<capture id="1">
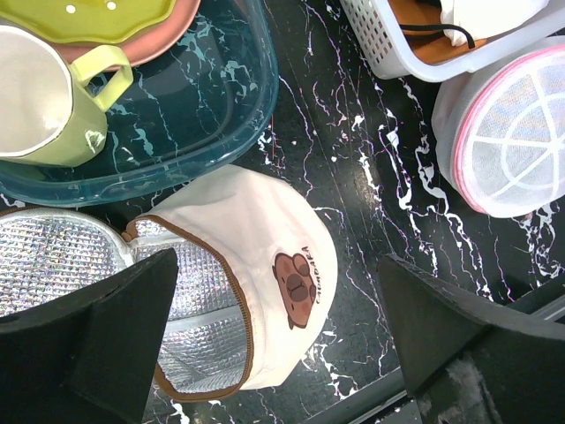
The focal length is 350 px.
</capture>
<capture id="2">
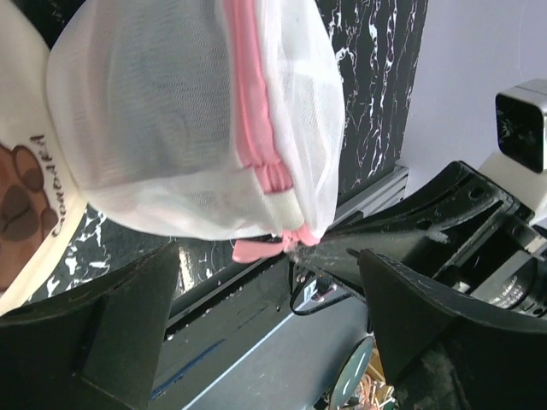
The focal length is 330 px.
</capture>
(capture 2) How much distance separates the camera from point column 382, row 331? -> Point column 382, row 331 lies at roughly 0.118 m from the camera.
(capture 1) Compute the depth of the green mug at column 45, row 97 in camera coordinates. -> The green mug at column 45, row 97 appears at a camera distance of 0.238 m.
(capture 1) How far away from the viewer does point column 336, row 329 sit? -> Seen from the camera, point column 336, row 329 lies at a depth of 0.387 m.
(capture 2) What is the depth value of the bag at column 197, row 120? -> Along the camera's viewing axis, the bag at column 197, row 120 is 0.139 m out.
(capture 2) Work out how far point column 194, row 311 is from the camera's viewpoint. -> Point column 194, row 311 has a depth from the camera of 0.369 m.
